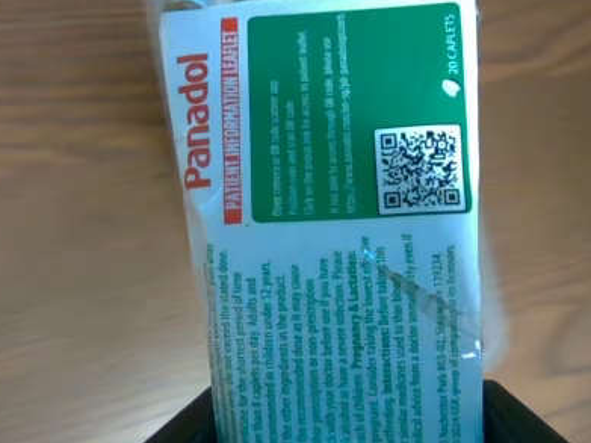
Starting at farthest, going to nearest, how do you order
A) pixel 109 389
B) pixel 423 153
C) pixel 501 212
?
1. pixel 501 212
2. pixel 109 389
3. pixel 423 153

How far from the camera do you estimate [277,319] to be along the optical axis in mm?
75

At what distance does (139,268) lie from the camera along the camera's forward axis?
30.3cm

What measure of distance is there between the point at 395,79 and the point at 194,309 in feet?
0.83

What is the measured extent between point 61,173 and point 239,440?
268mm

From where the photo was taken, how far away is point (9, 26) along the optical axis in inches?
12.20

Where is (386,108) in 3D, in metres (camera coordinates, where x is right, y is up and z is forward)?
(0.014, 0.017, 0.073)

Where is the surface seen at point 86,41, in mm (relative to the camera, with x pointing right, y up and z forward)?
(-127, 110, 316)

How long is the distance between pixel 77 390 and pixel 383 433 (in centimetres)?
26.2

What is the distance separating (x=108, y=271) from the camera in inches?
11.80

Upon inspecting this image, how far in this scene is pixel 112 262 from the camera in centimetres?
30.1

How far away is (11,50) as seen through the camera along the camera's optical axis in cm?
30.8

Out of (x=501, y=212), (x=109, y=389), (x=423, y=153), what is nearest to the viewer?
(x=423, y=153)

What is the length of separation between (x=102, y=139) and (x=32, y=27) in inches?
3.09

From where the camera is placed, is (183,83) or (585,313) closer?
(183,83)

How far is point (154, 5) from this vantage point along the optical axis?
0.33 m

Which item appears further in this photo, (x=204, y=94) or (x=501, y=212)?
(x=501, y=212)

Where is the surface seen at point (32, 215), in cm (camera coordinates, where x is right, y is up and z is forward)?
(-15.0, 0.3, 29.8)

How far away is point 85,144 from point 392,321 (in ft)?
0.92

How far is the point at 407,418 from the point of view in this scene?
72 millimetres

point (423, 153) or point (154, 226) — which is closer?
point (423, 153)

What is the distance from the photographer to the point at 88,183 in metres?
0.30

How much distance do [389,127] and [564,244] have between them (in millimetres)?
341
